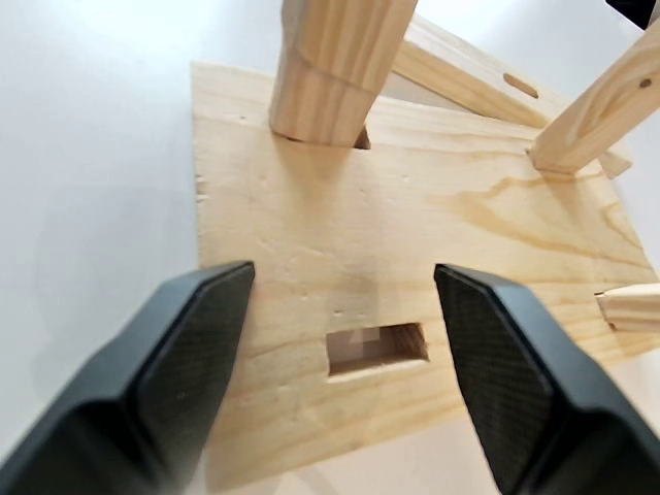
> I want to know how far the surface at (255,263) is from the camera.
3.9 in
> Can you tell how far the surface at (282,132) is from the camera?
4.5 in
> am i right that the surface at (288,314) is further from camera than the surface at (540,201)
no
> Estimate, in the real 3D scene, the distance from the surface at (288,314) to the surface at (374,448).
2.1 in
